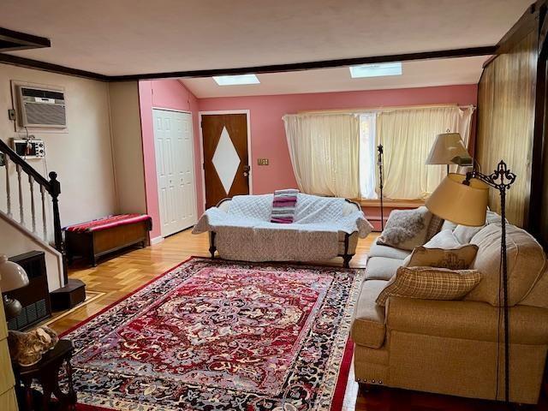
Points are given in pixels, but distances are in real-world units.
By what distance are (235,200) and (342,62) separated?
2.26 metres

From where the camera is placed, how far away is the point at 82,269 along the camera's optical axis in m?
5.22

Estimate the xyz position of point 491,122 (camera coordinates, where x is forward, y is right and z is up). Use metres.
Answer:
(4.61, 2.29, 0.88)

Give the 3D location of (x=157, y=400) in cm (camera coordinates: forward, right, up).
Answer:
(251, -67, -112)

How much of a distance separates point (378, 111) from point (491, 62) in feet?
6.95

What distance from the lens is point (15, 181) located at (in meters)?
4.65

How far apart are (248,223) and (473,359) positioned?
340 centimetres

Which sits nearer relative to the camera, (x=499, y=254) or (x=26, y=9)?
(x=499, y=254)

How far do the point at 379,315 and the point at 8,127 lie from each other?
427 centimetres

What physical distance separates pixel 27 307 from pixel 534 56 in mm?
4273

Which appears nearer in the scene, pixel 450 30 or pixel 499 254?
pixel 499 254

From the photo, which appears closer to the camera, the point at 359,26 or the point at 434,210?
the point at 434,210

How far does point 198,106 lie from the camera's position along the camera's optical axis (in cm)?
775

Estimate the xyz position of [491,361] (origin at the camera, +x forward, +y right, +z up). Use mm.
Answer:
(2289, 1138, -819)

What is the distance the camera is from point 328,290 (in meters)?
4.25

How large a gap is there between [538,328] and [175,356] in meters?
2.21

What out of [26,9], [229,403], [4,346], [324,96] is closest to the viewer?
[4,346]

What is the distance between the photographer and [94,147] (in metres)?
5.91

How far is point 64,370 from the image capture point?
287cm

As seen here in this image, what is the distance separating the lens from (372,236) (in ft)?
21.9

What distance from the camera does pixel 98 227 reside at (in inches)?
207

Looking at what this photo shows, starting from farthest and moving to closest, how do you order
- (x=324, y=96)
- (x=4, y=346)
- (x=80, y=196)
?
1. (x=324, y=96)
2. (x=80, y=196)
3. (x=4, y=346)

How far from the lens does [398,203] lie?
6875mm
